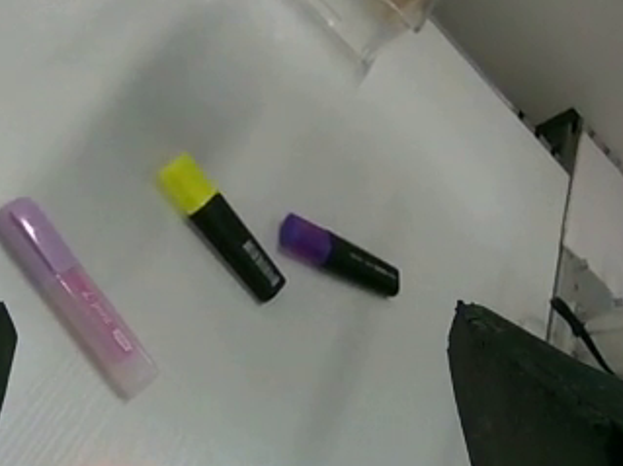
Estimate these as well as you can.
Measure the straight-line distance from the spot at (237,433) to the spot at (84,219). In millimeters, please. 148 mm.
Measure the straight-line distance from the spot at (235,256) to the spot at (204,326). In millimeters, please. 50 mm.
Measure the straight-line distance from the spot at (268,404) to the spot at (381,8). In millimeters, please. 391 mm.
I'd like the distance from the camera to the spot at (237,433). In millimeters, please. 431 mm.
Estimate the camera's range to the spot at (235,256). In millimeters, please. 469 mm.
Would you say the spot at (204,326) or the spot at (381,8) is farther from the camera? The spot at (381,8).
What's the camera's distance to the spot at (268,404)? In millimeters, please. 453 mm.
